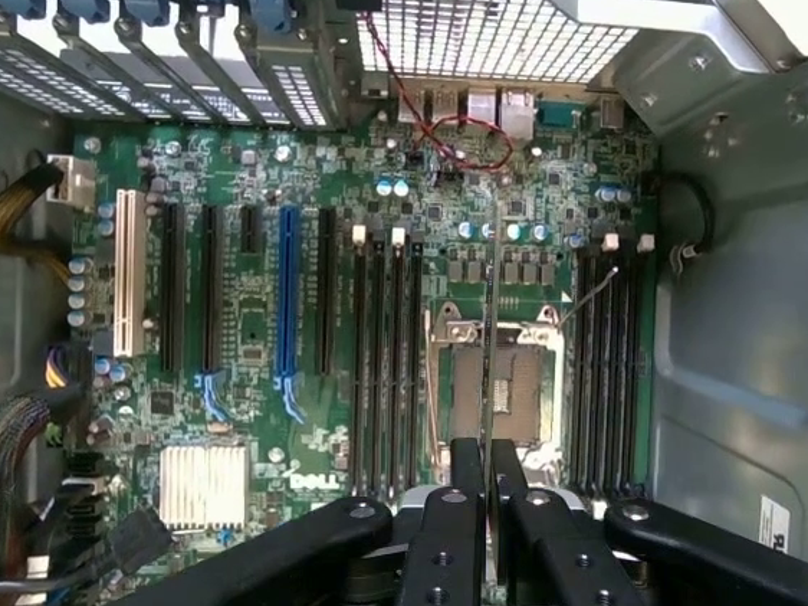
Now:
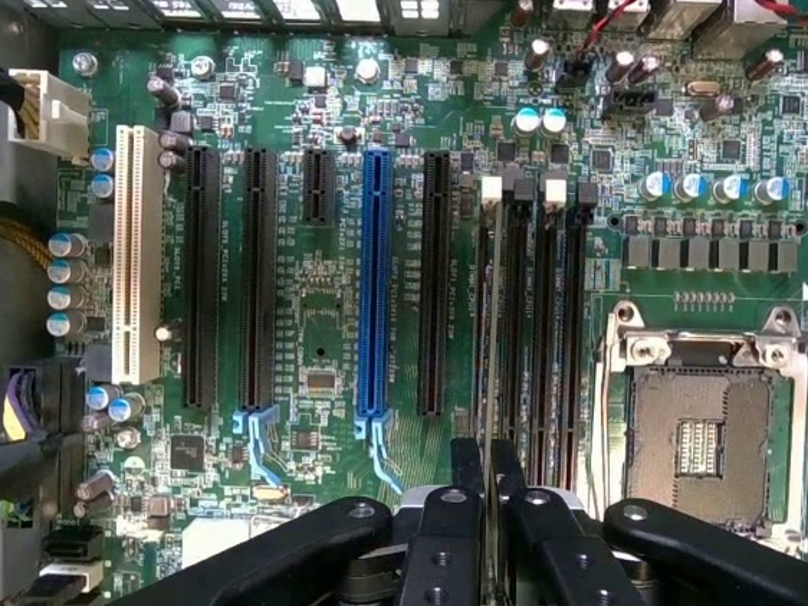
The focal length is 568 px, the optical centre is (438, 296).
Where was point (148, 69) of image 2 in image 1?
[135, 149]
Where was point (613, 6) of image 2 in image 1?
[435, 120]
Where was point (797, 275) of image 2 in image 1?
[558, 286]
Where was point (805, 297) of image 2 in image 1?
[563, 299]
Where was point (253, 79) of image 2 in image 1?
[207, 157]
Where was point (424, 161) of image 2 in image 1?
[319, 214]
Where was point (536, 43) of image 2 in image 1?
[389, 141]
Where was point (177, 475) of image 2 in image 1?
[155, 418]
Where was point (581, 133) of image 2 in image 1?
[421, 195]
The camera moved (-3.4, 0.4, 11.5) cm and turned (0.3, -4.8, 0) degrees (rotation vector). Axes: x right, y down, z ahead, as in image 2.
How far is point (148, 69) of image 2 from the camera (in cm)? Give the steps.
In image 1: (135, 149)
Lens distortion: small
With the camera's turn undone = (135, 149) rotated by (-0.3, 4.8, 0) degrees = (194, 158)
Shift in y = 158 − 69 = 89 px
Pixels from centre = 158 − 296 = -138 px
Depth = (focal length × move down − pixels from centre × move ahead) / shift = (568 × 0.4 − (-138) × 11.5) / 89 = (227.2 − (-1587)) / 89 = 1814.2 / 89 = 20.4 cm
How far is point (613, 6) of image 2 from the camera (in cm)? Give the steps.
In image 1: (435, 120)
Lens distortion: small
With the camera's turn undone = (435, 120) rotated by (-0.3, 4.8, 0) degrees = (483, 123)
Shift in x = 483 − 613 = -130 px
Pixels from centre = 483 − 438 = 45 px
Depth = (focal length × move right − pixels from centre × move ahead) / shift = (568 × (-3.4) − 45 × 11.5) / (-130) = (-1931.2 − 517.5) / (-130) = -2448.7 / (-130) = 18.8 cm
